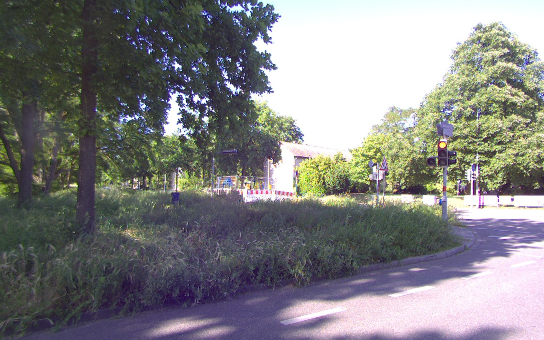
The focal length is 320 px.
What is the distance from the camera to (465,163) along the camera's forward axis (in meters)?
30.2

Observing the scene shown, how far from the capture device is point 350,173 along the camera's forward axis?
42.0 m

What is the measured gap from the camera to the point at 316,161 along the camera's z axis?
159 feet

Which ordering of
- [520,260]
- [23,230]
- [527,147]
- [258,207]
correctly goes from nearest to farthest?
[23,230] < [520,260] < [258,207] < [527,147]

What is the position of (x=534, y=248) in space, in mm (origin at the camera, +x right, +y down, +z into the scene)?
(6612, 1911, 8389)

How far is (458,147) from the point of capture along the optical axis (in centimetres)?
3026

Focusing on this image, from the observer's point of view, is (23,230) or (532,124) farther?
(532,124)

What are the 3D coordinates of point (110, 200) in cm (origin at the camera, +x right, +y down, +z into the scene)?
(-739, 133, 1435)

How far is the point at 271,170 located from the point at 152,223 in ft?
183

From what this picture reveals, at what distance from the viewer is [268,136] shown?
32.4m

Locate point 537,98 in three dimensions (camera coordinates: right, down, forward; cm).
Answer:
(2328, -604, 2966)

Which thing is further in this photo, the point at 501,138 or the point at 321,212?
the point at 501,138

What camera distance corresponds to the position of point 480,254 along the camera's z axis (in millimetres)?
7640

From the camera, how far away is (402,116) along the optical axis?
2166 inches

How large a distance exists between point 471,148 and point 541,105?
687cm

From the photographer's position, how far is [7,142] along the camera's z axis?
18334 millimetres

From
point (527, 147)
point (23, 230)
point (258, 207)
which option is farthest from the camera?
point (527, 147)

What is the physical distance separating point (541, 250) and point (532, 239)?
6.86 feet

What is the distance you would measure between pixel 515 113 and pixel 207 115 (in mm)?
30628

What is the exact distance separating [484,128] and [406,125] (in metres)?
29.6

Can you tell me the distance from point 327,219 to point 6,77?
798 centimetres

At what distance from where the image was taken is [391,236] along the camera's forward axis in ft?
24.3
